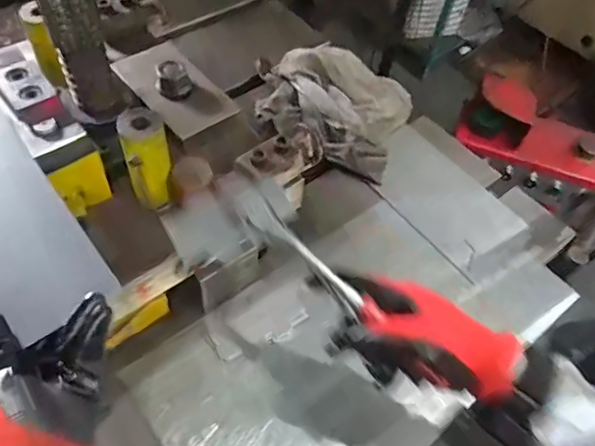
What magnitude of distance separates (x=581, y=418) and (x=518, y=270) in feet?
1.06

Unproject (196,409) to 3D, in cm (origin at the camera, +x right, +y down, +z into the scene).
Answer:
(-10.7, 19.8, 54.9)

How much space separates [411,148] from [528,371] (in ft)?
1.46

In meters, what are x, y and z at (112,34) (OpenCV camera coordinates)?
(-0.228, -0.231, 0.635)

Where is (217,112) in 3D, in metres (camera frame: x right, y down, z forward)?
(-0.089, -0.122, 0.570)

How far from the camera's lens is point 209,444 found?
1.690 ft

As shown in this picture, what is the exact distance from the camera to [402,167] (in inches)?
29.17

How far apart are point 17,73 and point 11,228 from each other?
16.2 centimetres

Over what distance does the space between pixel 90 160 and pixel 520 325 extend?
0.51m

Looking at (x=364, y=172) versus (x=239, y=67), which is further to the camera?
(x=239, y=67)

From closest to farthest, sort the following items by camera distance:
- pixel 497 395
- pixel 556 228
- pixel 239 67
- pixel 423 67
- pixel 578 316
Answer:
pixel 497 395, pixel 556 228, pixel 239 67, pixel 578 316, pixel 423 67

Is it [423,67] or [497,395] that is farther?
[423,67]

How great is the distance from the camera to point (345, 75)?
0.81m

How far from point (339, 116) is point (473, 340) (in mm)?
429

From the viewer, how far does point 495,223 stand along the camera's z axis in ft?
2.30

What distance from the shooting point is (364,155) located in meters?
0.75

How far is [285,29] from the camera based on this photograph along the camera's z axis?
0.96 meters

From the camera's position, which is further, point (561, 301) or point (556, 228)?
point (556, 228)

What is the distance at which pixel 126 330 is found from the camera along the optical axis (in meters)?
0.54

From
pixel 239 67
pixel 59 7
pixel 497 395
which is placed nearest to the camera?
pixel 497 395

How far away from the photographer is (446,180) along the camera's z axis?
29.05 inches

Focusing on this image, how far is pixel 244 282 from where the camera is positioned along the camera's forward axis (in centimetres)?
59.3

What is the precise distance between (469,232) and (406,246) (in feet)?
0.28
